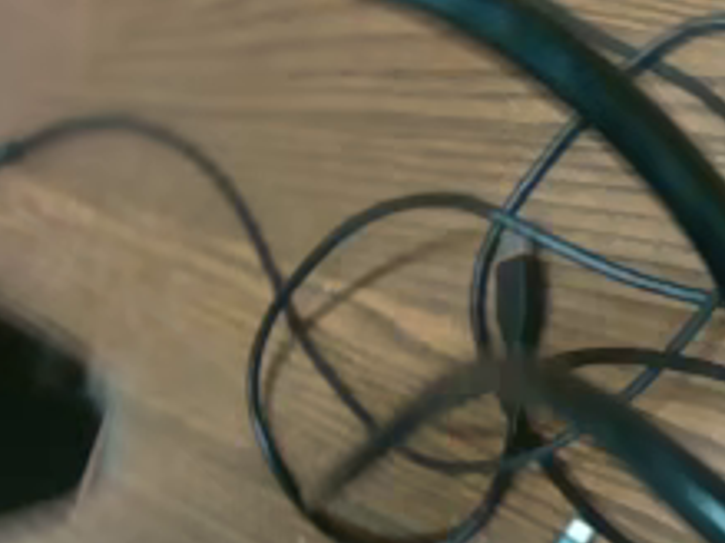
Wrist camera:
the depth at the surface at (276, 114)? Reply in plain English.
That's 460 mm.
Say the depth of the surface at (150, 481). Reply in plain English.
Estimated at 444 mm.
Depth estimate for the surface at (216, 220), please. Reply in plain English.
Looks like 462 mm.
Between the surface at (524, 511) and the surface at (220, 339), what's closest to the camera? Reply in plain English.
The closer one is the surface at (524, 511).
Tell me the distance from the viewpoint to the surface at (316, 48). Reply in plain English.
It's 458 mm away.
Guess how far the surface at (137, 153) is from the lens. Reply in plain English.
495 mm or so.
